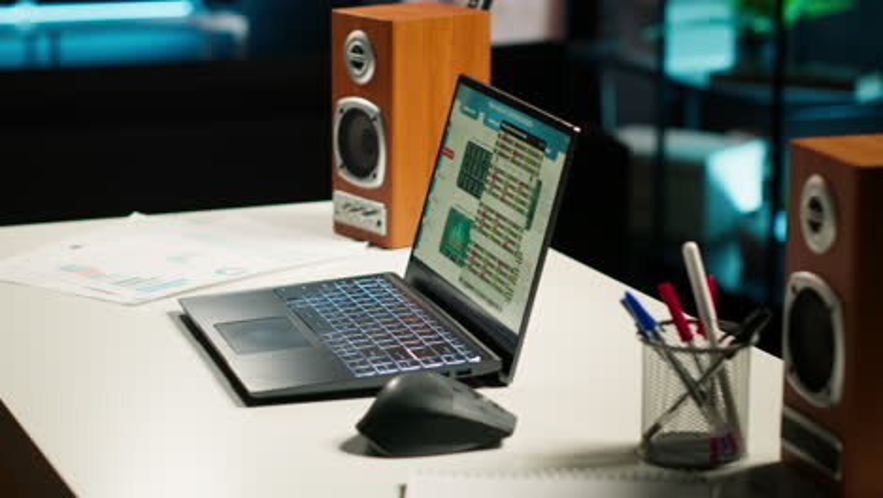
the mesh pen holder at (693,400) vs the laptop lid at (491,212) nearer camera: the mesh pen holder
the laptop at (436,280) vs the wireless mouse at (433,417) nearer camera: the wireless mouse
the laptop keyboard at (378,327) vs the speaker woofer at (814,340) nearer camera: the speaker woofer
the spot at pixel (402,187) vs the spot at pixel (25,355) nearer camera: the spot at pixel (25,355)
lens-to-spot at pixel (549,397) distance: 1.6 m
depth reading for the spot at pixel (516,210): 1.7 m
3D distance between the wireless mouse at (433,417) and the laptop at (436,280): 0.3 m
